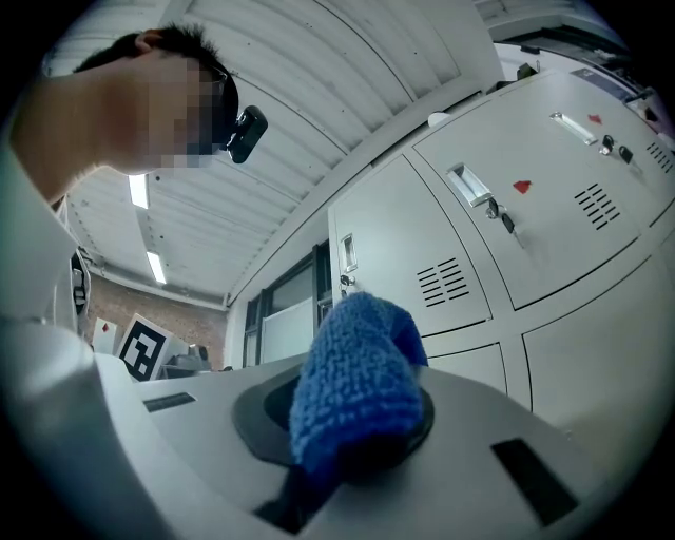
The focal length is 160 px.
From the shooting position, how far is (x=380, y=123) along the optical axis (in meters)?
1.028

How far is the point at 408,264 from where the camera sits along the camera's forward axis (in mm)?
268

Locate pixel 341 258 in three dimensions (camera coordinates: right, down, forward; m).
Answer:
(0.004, -0.026, 0.402)

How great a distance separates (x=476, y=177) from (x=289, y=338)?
2222 millimetres

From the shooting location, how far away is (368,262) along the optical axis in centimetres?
33.5

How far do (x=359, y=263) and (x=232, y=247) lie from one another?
252.4 cm

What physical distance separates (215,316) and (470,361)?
494.0 cm

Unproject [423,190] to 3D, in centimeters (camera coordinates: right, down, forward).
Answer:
(17.0, -16.0, 28.2)

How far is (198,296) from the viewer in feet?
10.698

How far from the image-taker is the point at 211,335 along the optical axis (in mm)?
3240

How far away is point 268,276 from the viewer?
2554 mm

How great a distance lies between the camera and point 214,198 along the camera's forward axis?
142.7 centimetres

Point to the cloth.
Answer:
(353, 388)

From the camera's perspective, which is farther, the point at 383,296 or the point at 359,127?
the point at 359,127

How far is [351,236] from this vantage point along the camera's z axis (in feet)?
1.298

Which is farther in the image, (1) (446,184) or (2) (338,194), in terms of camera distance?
(2) (338,194)

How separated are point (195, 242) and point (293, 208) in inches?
66.48
